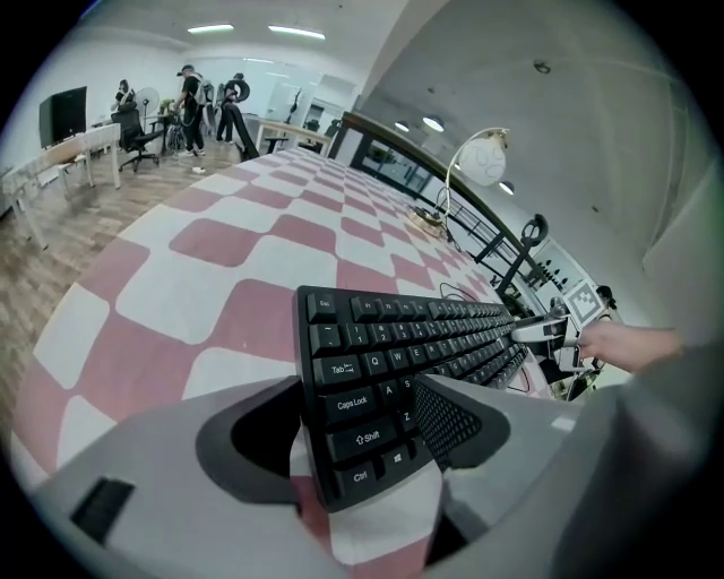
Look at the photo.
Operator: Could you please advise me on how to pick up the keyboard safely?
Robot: Grip it firmly by the edges of its frame, keep it level, and avoid pressing the keys or tugging on any cable.
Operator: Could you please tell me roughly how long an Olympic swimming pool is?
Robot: An Olympic swimming pool is 50 metres long.
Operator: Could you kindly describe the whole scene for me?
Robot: A gripper is holding one end of a black keyboard above a table with a pink and white checkered covering, while another gripper with a hand beside it is at the far end. A lamp with a pale shade stands further along the table. Several people, desks and an office chair can be seen in the bright room behind.
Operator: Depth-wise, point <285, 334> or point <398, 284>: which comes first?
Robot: Point <285, 334>.
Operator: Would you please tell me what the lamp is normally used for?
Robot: It is normally used to light up the area around it.
